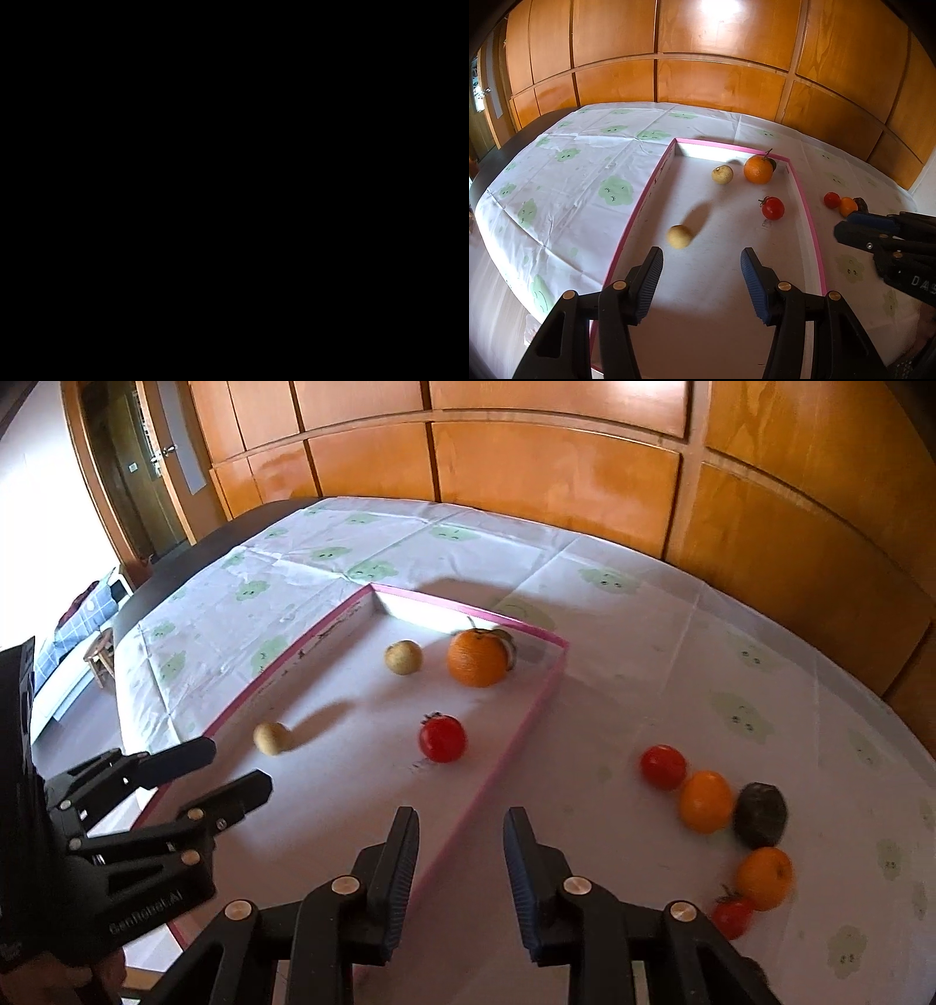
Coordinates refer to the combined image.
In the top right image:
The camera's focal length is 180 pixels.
Next: the small yellow fruit located at (679, 237) or the red tomato located at (773, 208), which is closer to the camera? small yellow fruit
width check, the small yellow fruit located at (679, 237) vs 0.061 m: is it wider Nope.
Not the length, the width: how wide is the pale round fruit located at (723, 175) (metres)? Just the number. 0.029
